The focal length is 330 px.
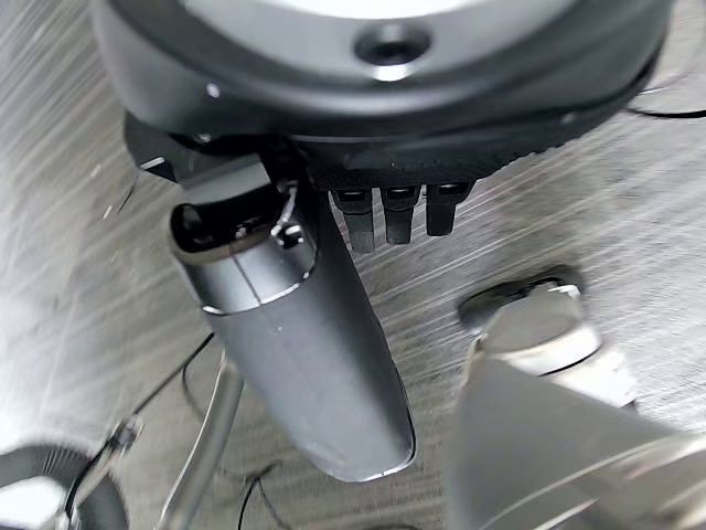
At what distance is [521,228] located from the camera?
533mm

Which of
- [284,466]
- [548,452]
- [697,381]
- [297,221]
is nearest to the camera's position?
[297,221]

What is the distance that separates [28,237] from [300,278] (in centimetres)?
118.3

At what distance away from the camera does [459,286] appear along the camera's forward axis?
0.57 m

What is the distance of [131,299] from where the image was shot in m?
0.80

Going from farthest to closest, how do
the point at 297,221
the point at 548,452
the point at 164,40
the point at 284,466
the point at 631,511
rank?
the point at 284,466 > the point at 548,452 > the point at 631,511 > the point at 297,221 > the point at 164,40

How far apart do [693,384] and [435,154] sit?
685mm

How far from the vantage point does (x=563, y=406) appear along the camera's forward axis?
0.539 feet

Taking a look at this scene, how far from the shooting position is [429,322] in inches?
23.31

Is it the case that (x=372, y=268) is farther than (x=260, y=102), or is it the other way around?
(x=372, y=268)

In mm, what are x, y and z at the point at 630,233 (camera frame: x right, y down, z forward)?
(412, -62, 493)

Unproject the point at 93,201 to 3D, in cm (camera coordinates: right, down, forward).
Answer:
(-61.9, -17.7, 79.9)

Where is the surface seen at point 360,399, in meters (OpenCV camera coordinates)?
(0.002, 0.033, 0.089)

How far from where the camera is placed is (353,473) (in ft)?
0.34

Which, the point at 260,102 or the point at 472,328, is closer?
the point at 260,102

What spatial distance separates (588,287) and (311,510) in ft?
2.27

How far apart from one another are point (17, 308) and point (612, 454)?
1307 mm

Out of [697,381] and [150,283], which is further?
[150,283]

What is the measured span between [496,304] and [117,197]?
2.775 ft

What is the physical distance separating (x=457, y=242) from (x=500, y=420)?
413 millimetres

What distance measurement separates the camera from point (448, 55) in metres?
0.04

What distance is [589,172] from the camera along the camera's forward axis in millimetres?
496

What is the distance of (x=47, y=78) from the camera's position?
805 millimetres
